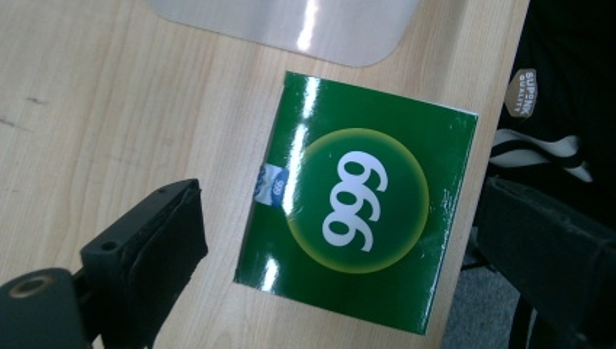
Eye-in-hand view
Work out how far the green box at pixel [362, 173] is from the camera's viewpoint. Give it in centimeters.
12.0 cm
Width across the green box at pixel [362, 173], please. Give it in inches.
2.9 in
